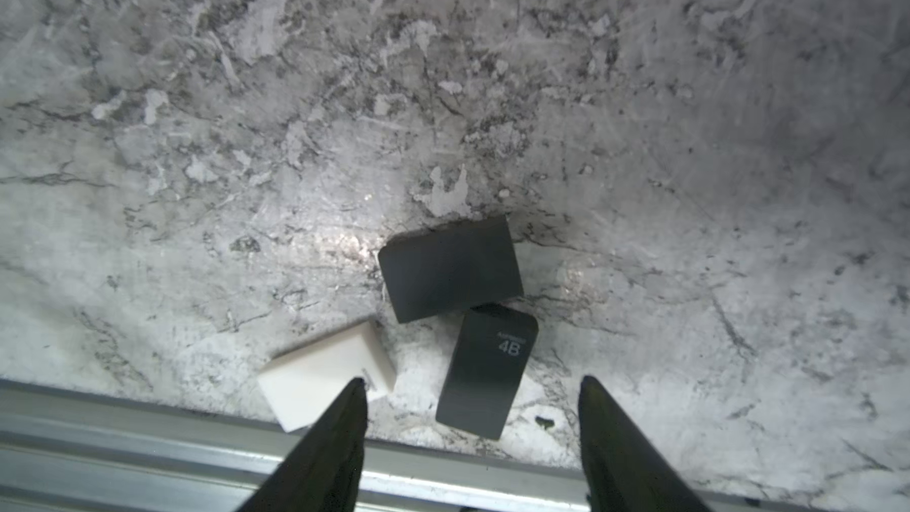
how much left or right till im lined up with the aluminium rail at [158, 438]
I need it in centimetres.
13.4 centimetres left
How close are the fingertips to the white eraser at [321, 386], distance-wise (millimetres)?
64 millimetres
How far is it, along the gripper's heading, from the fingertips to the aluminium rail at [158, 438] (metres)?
0.024 metres
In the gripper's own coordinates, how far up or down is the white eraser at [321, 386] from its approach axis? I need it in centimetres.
2.2 centimetres down
